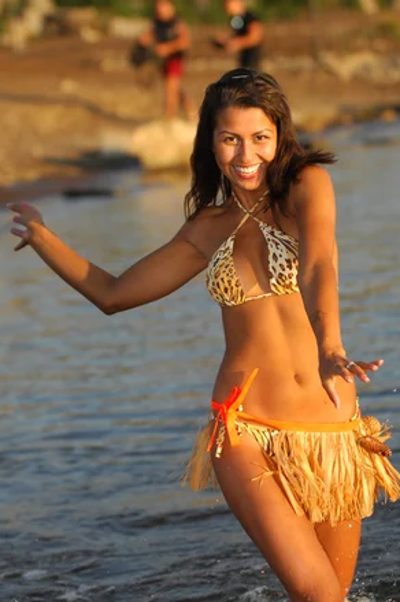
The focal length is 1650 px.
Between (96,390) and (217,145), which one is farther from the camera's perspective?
(96,390)

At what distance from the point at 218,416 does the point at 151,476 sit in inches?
113

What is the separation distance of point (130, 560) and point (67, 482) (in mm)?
1092

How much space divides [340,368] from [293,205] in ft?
2.24

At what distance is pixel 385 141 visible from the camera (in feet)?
77.9

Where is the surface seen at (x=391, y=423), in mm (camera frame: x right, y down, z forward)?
(974, 625, 8411)

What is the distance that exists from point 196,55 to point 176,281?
2803cm

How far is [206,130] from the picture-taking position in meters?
5.11

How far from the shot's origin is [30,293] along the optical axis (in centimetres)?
1254

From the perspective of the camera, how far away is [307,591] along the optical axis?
480cm

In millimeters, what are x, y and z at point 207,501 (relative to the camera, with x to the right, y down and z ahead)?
(34, 912, 7498)

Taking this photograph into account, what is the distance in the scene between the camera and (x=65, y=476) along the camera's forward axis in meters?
7.91

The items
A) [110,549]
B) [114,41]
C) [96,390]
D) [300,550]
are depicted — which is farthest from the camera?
[114,41]

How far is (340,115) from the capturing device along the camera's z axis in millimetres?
27645

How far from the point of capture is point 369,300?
37.4 feet

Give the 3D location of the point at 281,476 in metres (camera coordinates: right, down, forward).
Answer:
(0.24, 0.52, 4.87)

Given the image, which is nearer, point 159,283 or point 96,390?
point 159,283

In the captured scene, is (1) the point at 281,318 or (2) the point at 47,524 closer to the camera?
(1) the point at 281,318

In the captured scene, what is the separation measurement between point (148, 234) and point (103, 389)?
5741 mm

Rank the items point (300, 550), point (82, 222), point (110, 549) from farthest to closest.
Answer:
point (82, 222), point (110, 549), point (300, 550)

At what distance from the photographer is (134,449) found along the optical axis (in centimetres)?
825

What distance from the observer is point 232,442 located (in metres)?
4.92

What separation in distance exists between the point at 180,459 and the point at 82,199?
10.4m
